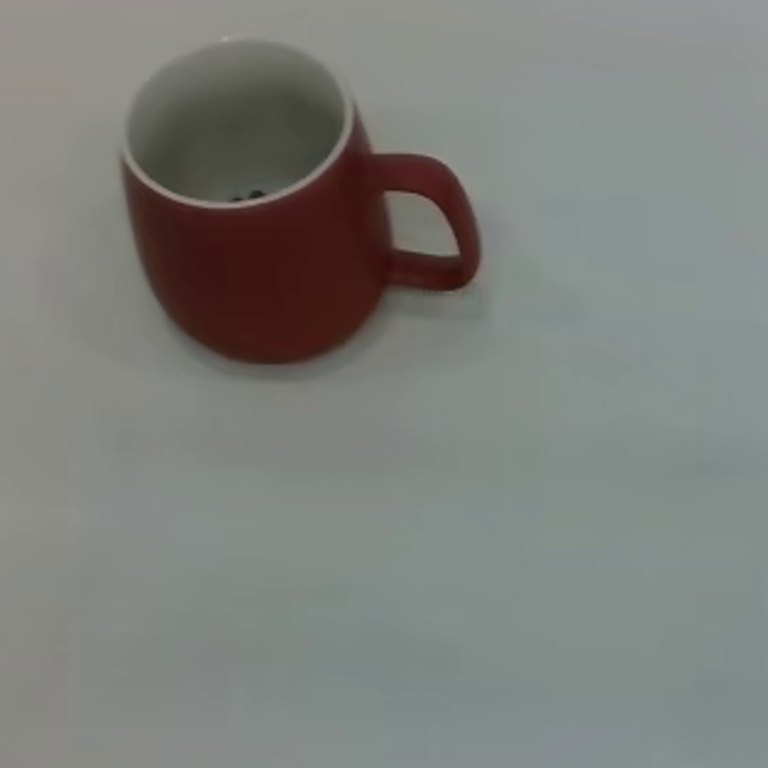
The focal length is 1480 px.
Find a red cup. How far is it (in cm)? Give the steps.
Location: (245, 248)
Edges: (215, 45), (351, 333)
Span in pixels = sqrt((351 - 215)^2 + (333 - 45)^2) = 318 px
Actual span ≈ 11.1 cm
Distance from the camera = focal length * actual span / span in pixels = 1480 * 11.1 / 318 = 51.7 cm
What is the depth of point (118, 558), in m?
0.53
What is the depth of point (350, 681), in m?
0.51
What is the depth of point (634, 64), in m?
0.65
